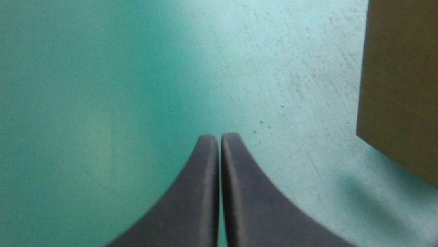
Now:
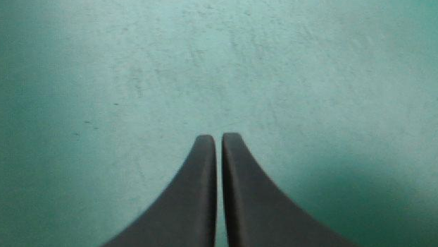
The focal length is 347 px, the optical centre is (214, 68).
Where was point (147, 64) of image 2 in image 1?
[304, 70]
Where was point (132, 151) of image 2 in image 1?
[303, 147]
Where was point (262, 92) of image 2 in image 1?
hidden
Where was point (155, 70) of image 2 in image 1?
[312, 75]
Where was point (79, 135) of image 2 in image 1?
[257, 134]
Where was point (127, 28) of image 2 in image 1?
[281, 40]
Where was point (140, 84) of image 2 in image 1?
[300, 88]
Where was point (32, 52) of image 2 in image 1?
[210, 68]
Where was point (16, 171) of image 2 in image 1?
hidden
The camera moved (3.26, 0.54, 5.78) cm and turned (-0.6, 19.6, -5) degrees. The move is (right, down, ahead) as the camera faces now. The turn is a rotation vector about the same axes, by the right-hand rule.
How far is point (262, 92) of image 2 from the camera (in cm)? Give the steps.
Match in image 1: hidden, so can't triangulate
Depth ≈ 37.9 cm
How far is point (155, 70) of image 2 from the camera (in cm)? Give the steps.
Match in image 1: (312, 75)
Lens distortion: small
Without the rotation = (312, 75) rotated by (0.6, -19.6, 5) degrees = (190, 74)
Parallax in x = 190 - 155 = 35 px
Pixels from centre = 190 - 214 = -24 px
Depth = (focal length · move right - pixels from centre · move ahead) / parallax = (347 · 3.26 - (-24) · 5.78) / 35 = (1131.22 - (-138.72)) / 35 = 1269.94 / 35 = 36.3 cm
